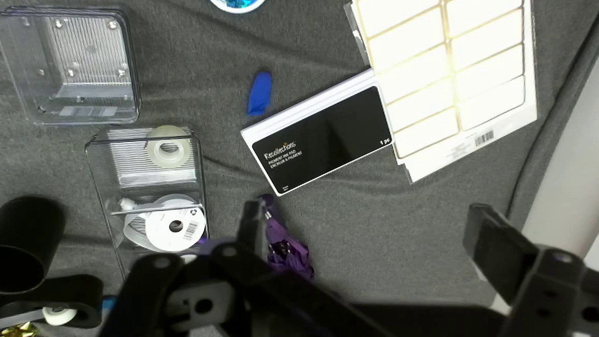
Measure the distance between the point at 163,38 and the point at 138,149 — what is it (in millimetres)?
145

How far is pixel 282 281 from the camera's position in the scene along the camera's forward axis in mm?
95

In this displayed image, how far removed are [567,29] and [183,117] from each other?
0.515m

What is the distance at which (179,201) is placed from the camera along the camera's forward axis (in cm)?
51.7

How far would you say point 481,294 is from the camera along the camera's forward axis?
813 millimetres

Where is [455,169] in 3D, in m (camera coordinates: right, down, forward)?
(0.248, 0.001, 0.599)

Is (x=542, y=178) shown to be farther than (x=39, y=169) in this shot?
Yes

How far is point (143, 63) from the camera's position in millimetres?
429

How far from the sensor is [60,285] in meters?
0.572

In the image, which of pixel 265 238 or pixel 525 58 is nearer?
pixel 265 238

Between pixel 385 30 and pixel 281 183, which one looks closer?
pixel 385 30

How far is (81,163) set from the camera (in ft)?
1.599

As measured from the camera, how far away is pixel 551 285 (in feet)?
0.309

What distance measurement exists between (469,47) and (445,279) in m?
0.471

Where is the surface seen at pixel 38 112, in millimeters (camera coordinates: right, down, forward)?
(-246, -52, 358)

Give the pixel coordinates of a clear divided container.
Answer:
(149, 187)

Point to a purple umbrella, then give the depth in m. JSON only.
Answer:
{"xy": [286, 245], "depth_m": 0.589}

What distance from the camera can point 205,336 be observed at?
2.374 ft

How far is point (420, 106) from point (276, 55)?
21.2 centimetres
